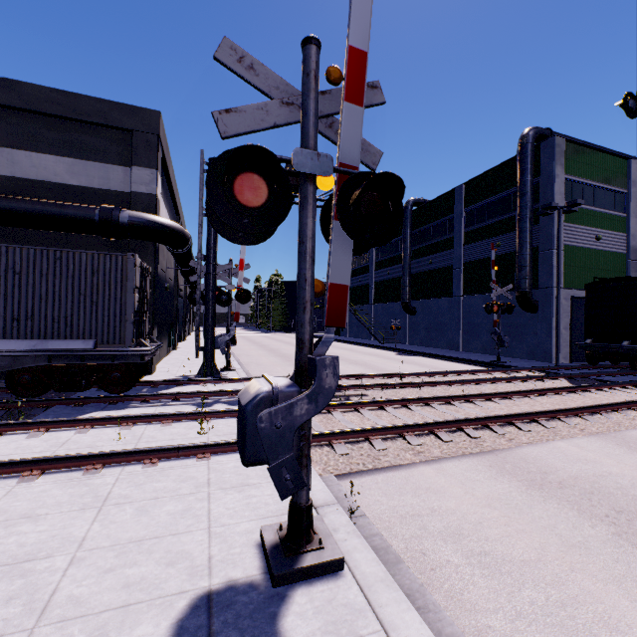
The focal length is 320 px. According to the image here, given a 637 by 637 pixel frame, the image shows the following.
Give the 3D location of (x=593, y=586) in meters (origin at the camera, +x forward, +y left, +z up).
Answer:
(3.21, -2.78, -2.71)

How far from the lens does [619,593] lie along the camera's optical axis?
10.3 ft

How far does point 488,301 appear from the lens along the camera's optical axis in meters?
25.8

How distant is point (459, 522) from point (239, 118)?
17.9ft

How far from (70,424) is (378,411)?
7164mm

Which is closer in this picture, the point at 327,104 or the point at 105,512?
the point at 327,104

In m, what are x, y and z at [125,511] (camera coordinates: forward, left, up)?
(3.86, 2.33, -2.33)

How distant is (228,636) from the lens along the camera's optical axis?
92.8 inches

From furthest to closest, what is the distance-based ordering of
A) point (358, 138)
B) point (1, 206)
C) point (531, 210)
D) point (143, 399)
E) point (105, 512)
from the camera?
point (531, 210), point (1, 206), point (143, 399), point (105, 512), point (358, 138)

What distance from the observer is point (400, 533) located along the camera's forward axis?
396 cm

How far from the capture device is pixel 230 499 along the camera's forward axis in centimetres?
416

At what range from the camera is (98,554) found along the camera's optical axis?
314 centimetres

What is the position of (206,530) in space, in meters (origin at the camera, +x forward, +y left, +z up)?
(3.53, 1.24, -2.35)

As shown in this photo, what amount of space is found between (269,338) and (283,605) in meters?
43.8

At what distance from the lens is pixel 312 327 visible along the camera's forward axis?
126 inches

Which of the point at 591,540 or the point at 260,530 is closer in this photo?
the point at 260,530

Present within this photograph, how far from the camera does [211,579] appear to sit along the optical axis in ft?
9.41

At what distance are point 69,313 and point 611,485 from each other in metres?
12.2

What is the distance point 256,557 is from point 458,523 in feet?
8.84

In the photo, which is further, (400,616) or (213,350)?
(213,350)

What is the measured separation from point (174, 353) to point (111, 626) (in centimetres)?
2044

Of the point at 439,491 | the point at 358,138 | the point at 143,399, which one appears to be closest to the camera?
the point at 358,138

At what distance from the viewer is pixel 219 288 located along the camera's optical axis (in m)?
14.4
